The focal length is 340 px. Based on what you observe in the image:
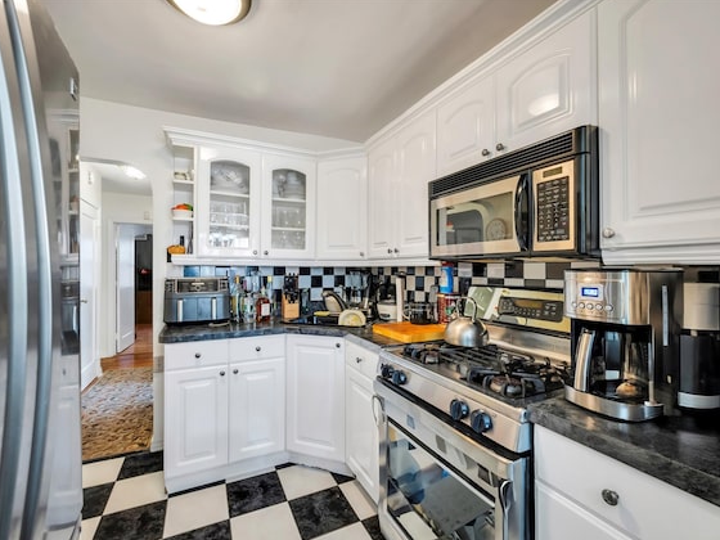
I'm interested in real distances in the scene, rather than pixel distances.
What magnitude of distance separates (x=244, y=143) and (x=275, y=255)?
797 millimetres

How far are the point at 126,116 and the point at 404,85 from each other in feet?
6.16

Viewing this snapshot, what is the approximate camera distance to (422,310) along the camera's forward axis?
2070 millimetres

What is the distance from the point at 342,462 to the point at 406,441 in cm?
80

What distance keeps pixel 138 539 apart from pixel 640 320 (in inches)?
87.3

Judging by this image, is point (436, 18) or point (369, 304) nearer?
point (436, 18)

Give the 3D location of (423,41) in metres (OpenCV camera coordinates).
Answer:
(0.31, -1.13, 1.71)

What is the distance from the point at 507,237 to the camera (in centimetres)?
139

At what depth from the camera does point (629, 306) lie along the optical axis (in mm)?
958

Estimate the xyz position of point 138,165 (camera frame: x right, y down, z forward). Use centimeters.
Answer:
(-152, -72, 230)

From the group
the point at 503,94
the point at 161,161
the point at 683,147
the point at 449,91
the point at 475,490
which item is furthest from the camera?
the point at 161,161

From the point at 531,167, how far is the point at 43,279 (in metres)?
1.42

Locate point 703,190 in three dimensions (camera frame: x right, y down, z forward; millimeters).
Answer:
(880, -203, 908)

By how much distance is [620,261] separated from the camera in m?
1.12

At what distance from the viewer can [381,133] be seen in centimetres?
230

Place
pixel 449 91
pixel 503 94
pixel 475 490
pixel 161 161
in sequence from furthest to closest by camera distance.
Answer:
pixel 161 161, pixel 449 91, pixel 503 94, pixel 475 490

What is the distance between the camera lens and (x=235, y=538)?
1.60 meters

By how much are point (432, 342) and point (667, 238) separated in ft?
3.40

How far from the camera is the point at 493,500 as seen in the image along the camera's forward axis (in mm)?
1061

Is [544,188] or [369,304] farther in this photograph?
[369,304]

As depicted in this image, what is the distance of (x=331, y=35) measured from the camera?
1.65 m

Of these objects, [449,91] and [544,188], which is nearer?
[544,188]

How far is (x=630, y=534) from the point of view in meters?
0.81
